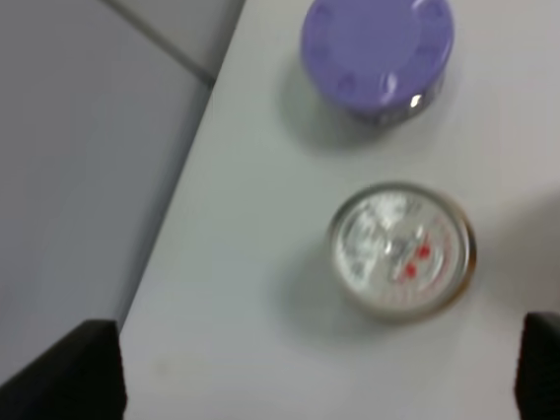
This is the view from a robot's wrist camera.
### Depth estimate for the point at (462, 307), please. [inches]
12 inches

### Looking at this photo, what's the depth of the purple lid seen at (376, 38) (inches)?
11 inches

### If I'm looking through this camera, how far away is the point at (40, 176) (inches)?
12 inches

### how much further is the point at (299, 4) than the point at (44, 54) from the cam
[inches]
3 inches

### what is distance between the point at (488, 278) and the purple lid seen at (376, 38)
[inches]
5 inches

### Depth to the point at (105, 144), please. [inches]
13 inches

